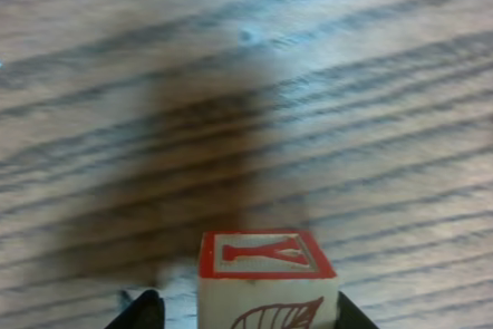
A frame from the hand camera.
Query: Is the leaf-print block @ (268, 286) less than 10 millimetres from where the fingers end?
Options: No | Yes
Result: No
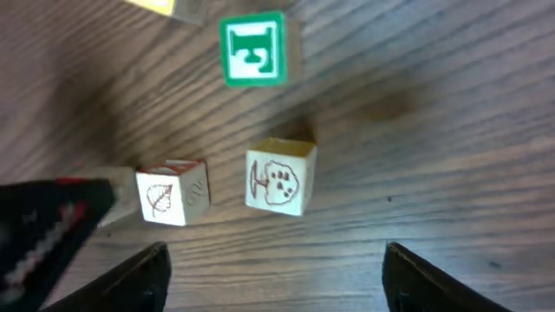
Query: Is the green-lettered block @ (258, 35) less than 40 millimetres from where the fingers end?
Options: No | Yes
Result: No
